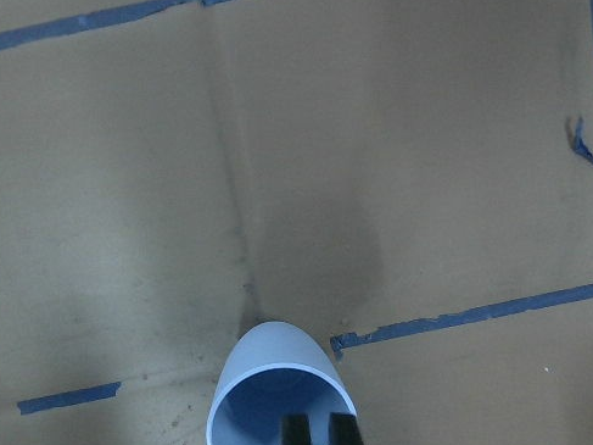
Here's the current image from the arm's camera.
Compute the depth of the spot at pixel column 135, row 296 in camera coordinates. Measure in inches. Roughly is fine. Tell me briefly.
About 15 inches.
how far away is the spot at pixel column 302, row 202 from the camera in this shot
Measure in inches. Roughly is fine. Tell me briefly.
Close to 15 inches.
In three-dimensional space, how far apart are the spot at pixel column 127, row 37 and the spot at pixel column 62, row 170? Measure in inches. Roughly is fine. Tell me briefly.
Just about 4 inches.
